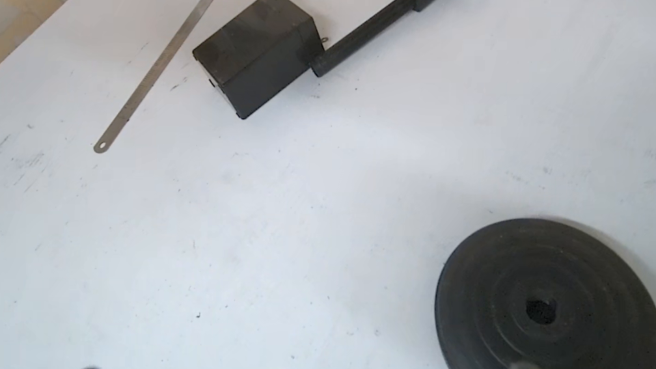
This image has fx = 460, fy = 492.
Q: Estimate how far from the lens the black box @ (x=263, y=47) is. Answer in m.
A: 0.402 m, roughly.
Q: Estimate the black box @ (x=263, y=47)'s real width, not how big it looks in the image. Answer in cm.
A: 9.9 cm wide.
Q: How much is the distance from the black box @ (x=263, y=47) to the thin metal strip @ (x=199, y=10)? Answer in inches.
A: I'd say 7.4 in.
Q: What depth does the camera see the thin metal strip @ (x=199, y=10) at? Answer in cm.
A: I'd estimate 55.4 cm.
